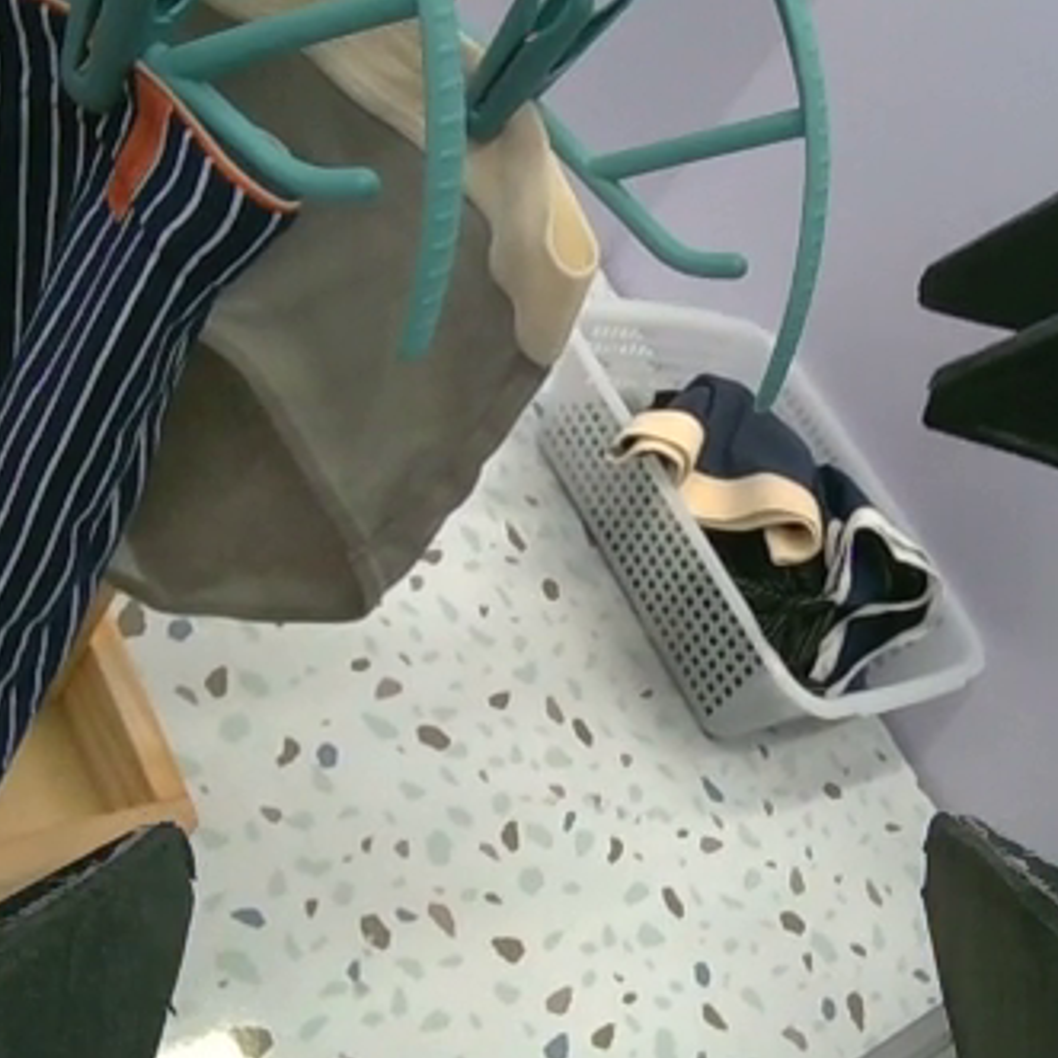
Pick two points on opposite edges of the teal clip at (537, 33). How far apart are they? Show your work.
True span ~ 1.9 cm
Edges: (510, 6), (568, 65)
Apparent span = sqrt((568 - 510)**2 + (65 - 6)**2) = 83 px
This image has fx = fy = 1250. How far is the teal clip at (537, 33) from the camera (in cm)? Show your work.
Distance from the camera = focal length * true span / apparent span = 1250 * 1.9 / 83 = 28.6 cm
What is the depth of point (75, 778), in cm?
55.9
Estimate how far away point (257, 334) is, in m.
0.347
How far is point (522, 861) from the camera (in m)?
0.699
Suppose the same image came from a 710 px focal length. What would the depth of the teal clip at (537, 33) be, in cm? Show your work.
Distance from the camera = focal length * true span / apparent span = 710 * 1.9 / 83 = 16.3 cm
